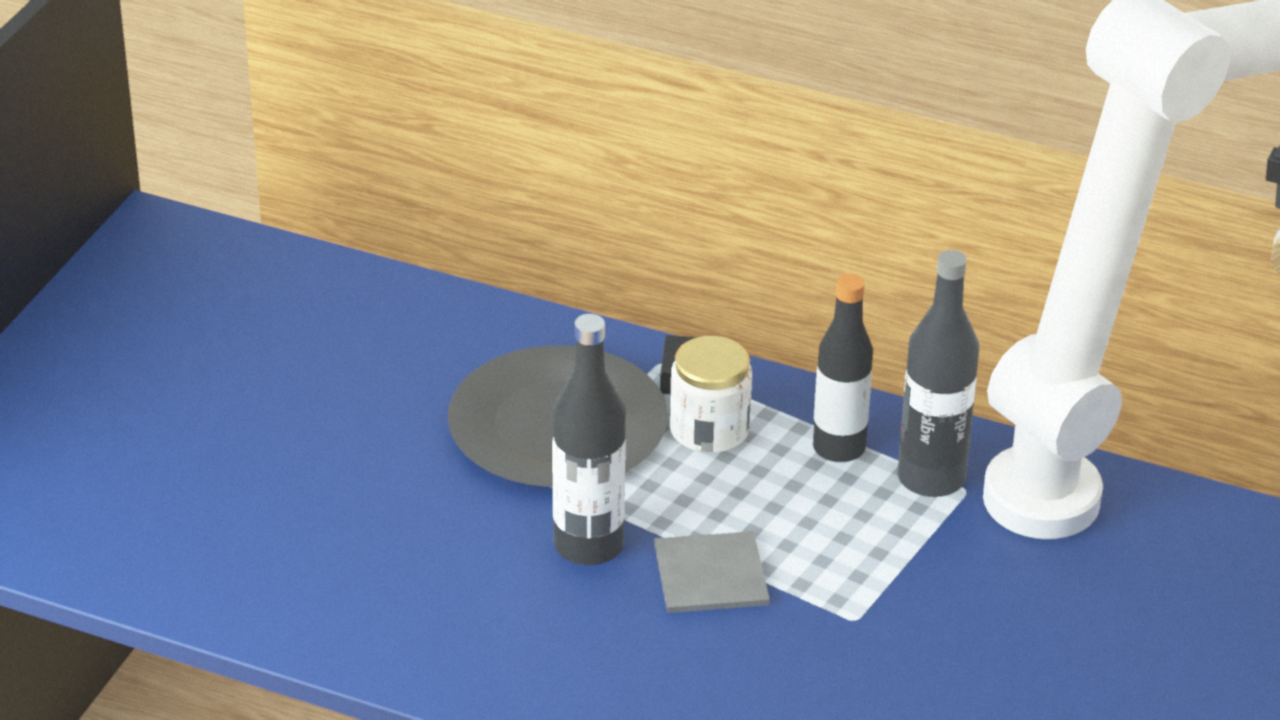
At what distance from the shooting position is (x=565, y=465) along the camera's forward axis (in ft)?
10.683

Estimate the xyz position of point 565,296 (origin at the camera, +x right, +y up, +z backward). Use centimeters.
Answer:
(-9.9, 8.4, -413.1)

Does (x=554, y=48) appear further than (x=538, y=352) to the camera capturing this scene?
Yes

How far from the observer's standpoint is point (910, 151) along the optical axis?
3768mm

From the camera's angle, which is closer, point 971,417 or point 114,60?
point 971,417

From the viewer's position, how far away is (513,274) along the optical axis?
414.4 centimetres

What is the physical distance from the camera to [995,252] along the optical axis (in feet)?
12.493

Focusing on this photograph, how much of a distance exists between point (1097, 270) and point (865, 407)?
350 millimetres

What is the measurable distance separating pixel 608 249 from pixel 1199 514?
0.968 meters

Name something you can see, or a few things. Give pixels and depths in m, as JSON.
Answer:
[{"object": "bottle", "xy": [844, 377], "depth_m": 3.392}]

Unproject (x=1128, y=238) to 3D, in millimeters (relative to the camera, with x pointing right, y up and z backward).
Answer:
(501, 124, -3190)

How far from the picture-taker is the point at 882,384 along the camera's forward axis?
4.004 m

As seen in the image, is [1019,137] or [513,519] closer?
[513,519]

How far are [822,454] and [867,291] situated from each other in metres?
0.498

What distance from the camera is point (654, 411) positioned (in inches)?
138.32

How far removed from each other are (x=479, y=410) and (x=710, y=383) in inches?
11.02

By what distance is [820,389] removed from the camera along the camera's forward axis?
3.422 m

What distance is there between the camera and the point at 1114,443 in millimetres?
3911
